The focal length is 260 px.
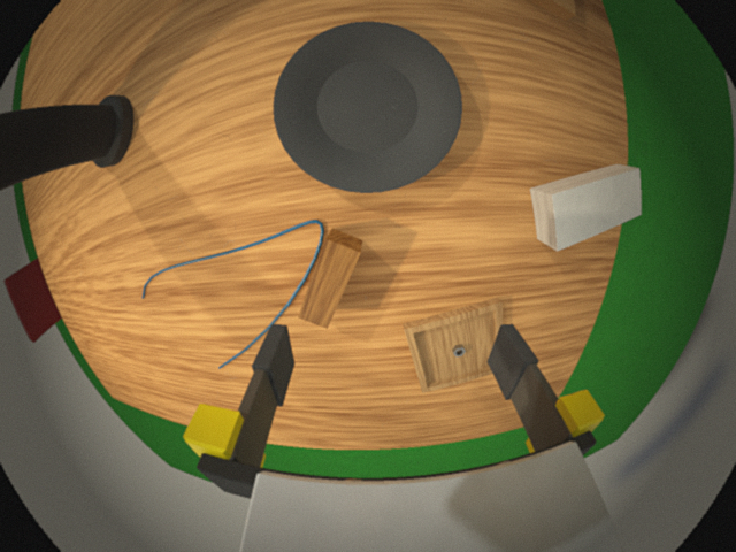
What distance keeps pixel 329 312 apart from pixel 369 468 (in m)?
2.58

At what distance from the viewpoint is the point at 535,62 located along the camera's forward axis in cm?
14.1

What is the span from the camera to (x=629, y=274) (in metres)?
1.07

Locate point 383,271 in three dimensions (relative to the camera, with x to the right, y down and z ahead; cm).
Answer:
(1.4, -0.4, 23.7)

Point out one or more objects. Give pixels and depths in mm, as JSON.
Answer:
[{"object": "block", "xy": [330, 277], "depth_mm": 204}, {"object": "tray", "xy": [449, 334], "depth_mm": 263}, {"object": "plate", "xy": [367, 107], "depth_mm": 171}]

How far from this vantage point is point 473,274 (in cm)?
23.5

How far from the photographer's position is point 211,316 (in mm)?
267

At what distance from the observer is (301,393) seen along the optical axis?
1.042ft

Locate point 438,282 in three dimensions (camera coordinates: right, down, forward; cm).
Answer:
(6.8, 0.6, 24.0)

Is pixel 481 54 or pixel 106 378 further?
pixel 106 378

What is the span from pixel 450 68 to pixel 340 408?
404mm

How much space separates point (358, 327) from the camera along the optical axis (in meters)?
0.26

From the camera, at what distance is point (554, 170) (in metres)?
0.19

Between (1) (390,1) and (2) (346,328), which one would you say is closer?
(1) (390,1)

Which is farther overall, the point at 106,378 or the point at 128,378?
the point at 106,378

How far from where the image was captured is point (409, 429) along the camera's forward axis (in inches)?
13.87

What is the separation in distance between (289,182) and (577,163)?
11.08 inches

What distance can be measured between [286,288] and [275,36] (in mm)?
243
